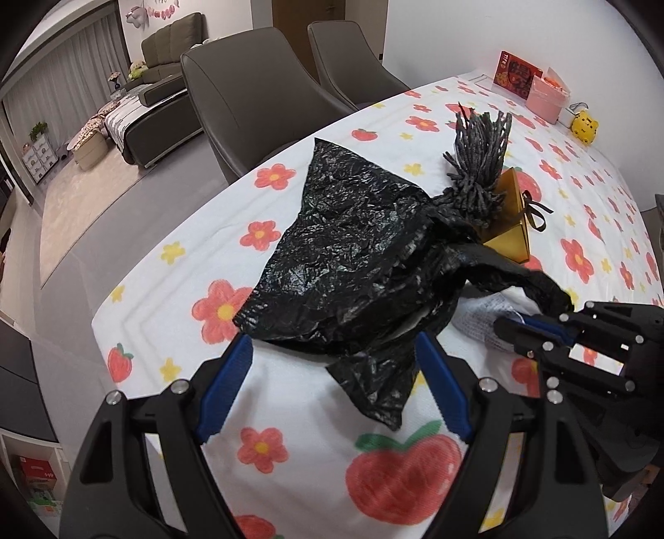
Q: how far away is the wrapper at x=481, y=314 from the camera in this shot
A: Maybe 17.0 cm.
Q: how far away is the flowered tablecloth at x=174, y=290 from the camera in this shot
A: Maybe 18.4 cm.
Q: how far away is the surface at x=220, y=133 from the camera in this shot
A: Maybe 51.8 cm.
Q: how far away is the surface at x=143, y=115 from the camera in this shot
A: Maybe 120.0 cm.
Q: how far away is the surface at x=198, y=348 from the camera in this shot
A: Maybe 16.1 cm.
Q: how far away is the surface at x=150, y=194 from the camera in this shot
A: Maybe 137.1 cm.
